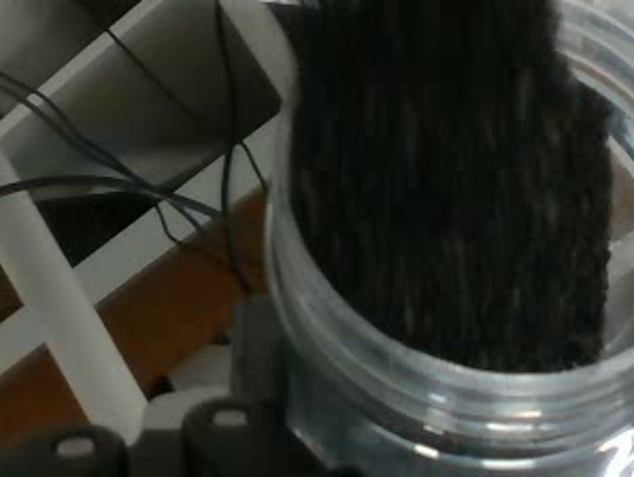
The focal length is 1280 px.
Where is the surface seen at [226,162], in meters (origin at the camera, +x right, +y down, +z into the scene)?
(-0.095, -0.079, 1.343)

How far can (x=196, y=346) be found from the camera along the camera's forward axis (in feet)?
4.533

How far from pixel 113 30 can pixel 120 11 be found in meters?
0.227

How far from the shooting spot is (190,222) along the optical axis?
4.521 ft

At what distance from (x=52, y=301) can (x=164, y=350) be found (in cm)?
56.1

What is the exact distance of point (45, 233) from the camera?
854 millimetres

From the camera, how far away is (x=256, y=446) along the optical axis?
0.139 metres

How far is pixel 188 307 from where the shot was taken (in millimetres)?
1385

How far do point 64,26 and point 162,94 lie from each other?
0.152 m

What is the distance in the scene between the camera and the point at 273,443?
0.139 m

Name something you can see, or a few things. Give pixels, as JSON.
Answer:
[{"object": "jar", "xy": [466, 475]}]

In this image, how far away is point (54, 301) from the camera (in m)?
0.847

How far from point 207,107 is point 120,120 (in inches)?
4.35

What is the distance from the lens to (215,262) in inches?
53.77

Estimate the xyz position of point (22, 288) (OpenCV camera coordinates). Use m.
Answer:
(-0.196, 0.033, 0.852)
